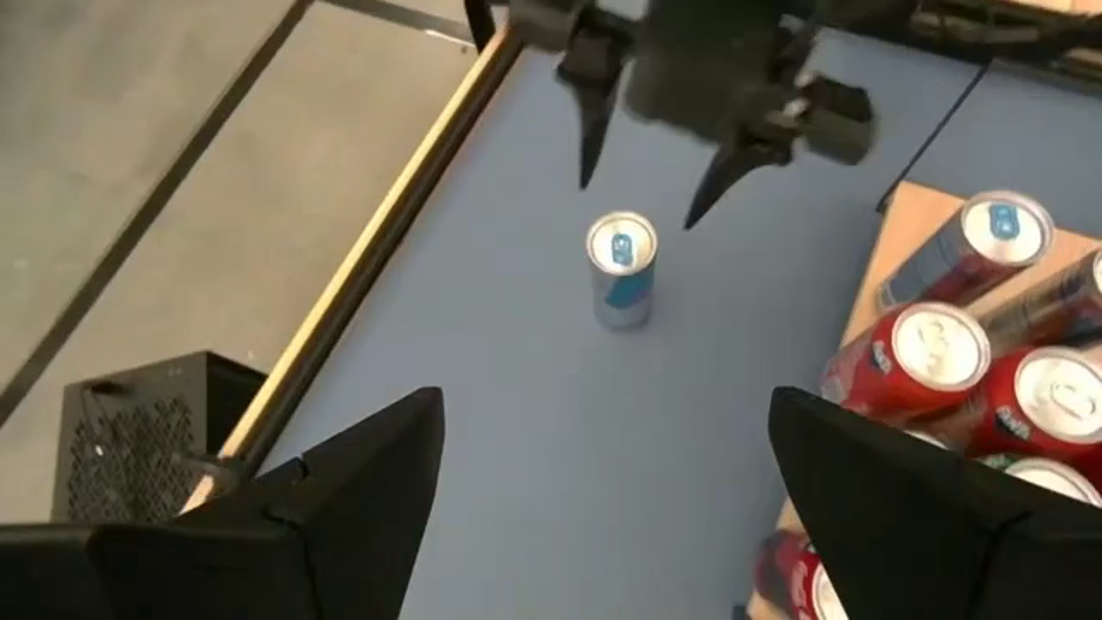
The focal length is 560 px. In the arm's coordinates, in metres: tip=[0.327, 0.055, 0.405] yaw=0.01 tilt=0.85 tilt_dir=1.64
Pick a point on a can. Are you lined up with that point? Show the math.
Can: at (992, 240)
Going straight down, the gripper lands at: (605, 567)
Error right in the picture ≈ 0.245 m
Error up in the picture ≈ 0.166 m
Picture right, in the arm's axes = (cos(yaw), sin(yaw)) = (cos(0.01), sin(0.01)) = (1.000, 0.010)
Picture up, in the arm's axes = (-sin(yaw), cos(yaw)) = (-0.010, 1.000)
Move = error right * picture right + error up * picture up = 0.245 * (1.000, 0.010) + 0.166 * (-0.010, 1.000) = (0.243, 0.168) m
New position = tip + move = (0.327, 0.055) + (0.243, 0.168) = (0.570, 0.223) m
Distance to move = sqrt(0.243^2 + 0.168^2) = 0.295 m
Lined up (within 0.02 m)? 0.295 >= 0.02, so no
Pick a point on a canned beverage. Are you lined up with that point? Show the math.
Canned beverage: at (622, 240)
Going straight down, the gripper lands at: (605, 567)
Error right in the picture ≈ 0.022 m
Error up in the picture ≈ 0.215 m
Picture right, in the arm's axes = (cos(yaw), sin(yaw)) = (cos(0.01), sin(0.01)) = (1.000, 0.010)
Picture up, in the arm's axes = (-sin(yaw), cos(yaw)) = (-0.010, 1.000)
Move = error right * picture right + error up * picture up = 0.022 * (1.000, 0.010) + 0.215 * (-0.010, 1.000) = (0.020, 0.215) m
New position = tip + move = (0.327, 0.055) + (0.020, 0.215) = (0.347, 0.270) m
Distance to move = sqrt(0.020^2 + 0.215^2) = 0.216 m
Lined up (within 0.02 m)? 0.216 >= 0.02, so no
